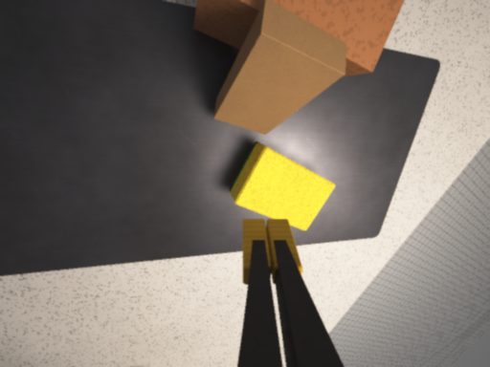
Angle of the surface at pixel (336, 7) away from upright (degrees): 90
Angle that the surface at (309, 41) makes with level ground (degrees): 30
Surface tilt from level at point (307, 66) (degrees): 60
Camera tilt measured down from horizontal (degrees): 64
